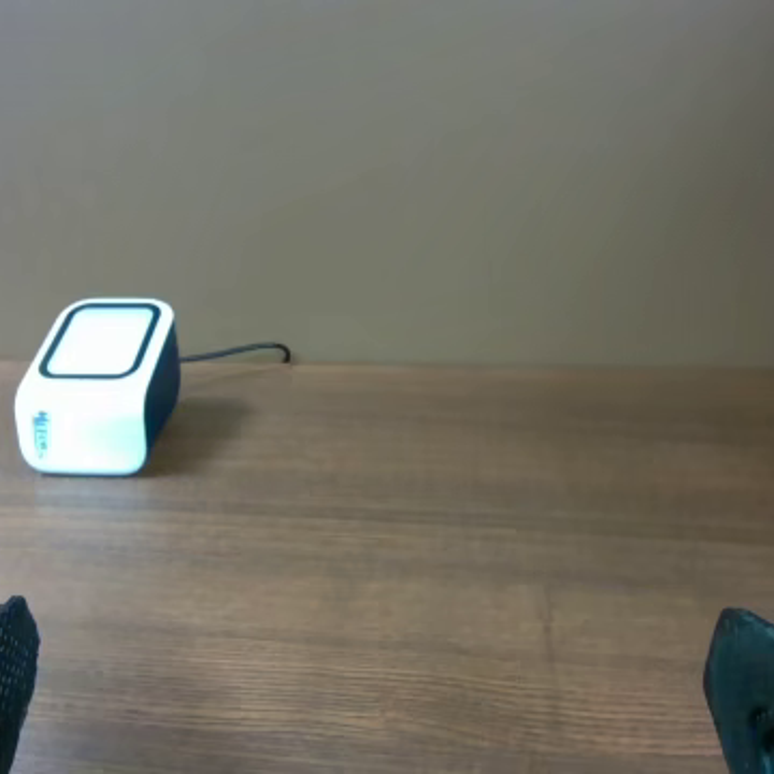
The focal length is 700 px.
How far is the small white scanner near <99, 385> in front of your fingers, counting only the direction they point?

35.0 centimetres

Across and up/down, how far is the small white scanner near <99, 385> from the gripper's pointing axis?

18.5 centimetres left; 12.3 centimetres down

